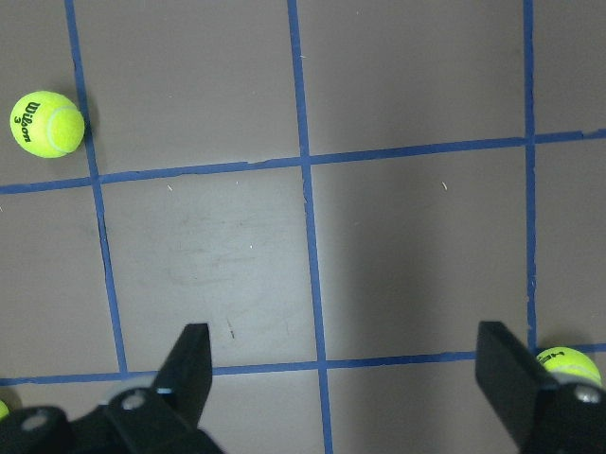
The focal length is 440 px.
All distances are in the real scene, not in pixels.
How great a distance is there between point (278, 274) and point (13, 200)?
326mm

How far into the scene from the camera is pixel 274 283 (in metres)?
0.510

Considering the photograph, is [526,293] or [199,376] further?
[526,293]

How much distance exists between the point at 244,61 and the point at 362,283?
0.924 feet

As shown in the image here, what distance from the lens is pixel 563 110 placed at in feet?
1.546

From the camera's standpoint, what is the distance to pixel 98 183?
20.03 inches

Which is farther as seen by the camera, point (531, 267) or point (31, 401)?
point (31, 401)

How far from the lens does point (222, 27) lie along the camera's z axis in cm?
48.5

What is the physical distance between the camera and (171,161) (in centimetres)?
50.1

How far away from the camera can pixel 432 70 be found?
1.562ft

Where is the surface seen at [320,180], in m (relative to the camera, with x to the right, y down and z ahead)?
(0.017, -0.055, 0.493)

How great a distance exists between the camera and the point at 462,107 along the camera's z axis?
18.78 inches

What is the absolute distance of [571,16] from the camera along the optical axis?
46.6 centimetres

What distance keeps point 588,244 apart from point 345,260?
0.265m

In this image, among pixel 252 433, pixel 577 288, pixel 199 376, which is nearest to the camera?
pixel 199 376

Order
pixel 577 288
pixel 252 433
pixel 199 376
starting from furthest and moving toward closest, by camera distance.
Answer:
1. pixel 252 433
2. pixel 577 288
3. pixel 199 376

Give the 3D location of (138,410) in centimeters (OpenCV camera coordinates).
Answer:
(-3.5, 3.8, 9.2)

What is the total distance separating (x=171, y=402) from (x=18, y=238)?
52.1cm

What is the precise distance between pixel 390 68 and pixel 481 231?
0.671ft

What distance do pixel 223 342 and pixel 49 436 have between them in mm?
448

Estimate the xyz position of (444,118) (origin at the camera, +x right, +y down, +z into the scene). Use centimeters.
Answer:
(15.2, -12.0, 47.9)

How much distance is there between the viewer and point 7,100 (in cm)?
50.6

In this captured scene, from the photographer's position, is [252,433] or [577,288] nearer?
[577,288]
